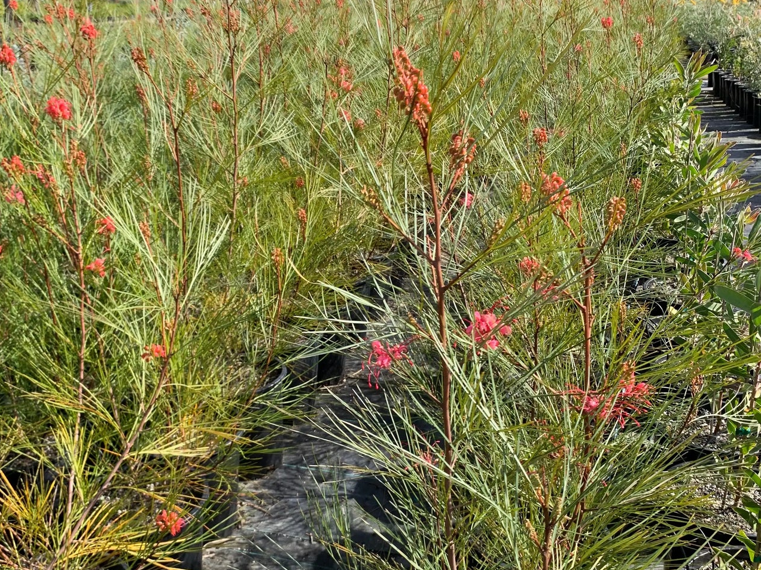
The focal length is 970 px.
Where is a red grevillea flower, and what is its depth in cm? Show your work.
Pixel: (411, 89)
Edge pixels: (396, 46), (425, 131)
Size in pixels = √((425 - 396)² + (131 - 46)²) = 90 px
Real size ≈ 9.3 cm
Depth = focal length · real size / size in pixels = 970 · 9.3 / 90 = 100.2 cm
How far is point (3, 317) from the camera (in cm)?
142.0
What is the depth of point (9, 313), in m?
1.43
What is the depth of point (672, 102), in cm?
189.8
